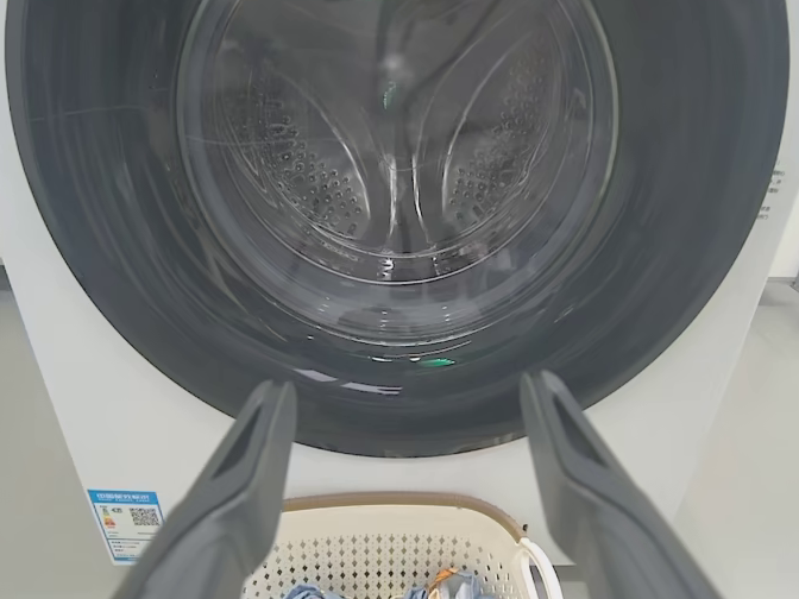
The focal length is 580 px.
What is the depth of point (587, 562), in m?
0.087
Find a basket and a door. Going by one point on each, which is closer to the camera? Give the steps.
Basket: at (348, 557), depth ≈ 56.0 cm
Door: at (111, 166), depth ≈ 36.9 cm
Depths: 36.9 < 56.0
Answer: door
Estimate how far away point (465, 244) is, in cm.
47.3
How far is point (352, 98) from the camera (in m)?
0.417
